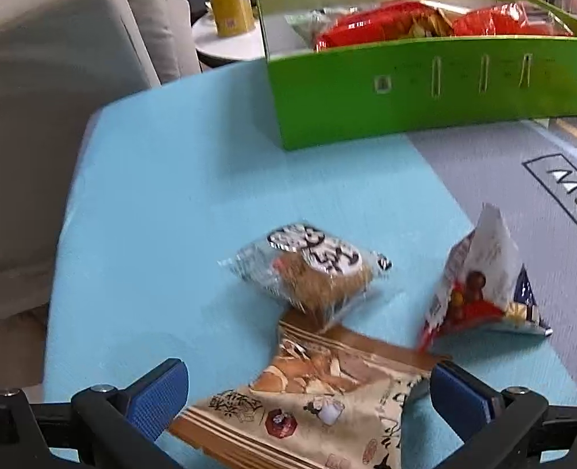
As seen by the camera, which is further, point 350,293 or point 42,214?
point 42,214

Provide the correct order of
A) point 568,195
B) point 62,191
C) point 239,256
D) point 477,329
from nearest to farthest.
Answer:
1. point 477,329
2. point 239,256
3. point 568,195
4. point 62,191

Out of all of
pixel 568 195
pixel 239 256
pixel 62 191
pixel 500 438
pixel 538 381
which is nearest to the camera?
pixel 500 438

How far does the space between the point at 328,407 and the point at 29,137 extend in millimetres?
489

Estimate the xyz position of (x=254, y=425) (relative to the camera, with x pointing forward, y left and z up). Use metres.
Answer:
(0.129, 0.011, -0.061)

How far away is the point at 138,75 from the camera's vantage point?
44.7cm

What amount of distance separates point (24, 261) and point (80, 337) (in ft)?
2.12

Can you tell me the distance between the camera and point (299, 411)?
0.433 ft

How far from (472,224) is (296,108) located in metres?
0.13

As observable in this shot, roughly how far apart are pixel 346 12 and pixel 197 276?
0.881 feet

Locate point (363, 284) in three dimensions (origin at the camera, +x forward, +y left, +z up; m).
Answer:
(0.182, -0.032, -0.021)

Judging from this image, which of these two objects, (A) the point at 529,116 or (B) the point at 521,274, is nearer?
(B) the point at 521,274

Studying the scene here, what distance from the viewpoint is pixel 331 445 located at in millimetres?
122

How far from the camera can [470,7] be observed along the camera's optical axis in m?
0.41

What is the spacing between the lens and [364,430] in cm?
12.5

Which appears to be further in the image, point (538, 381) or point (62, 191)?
point (62, 191)

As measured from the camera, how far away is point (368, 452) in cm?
11.9

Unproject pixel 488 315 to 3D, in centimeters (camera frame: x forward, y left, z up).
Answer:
(15.7, -8.0, -3.1)

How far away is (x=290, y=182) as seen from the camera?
0.27 m

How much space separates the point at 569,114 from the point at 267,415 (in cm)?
32.5

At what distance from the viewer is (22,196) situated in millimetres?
546

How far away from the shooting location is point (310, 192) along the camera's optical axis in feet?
0.86

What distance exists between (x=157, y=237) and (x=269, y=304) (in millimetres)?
93
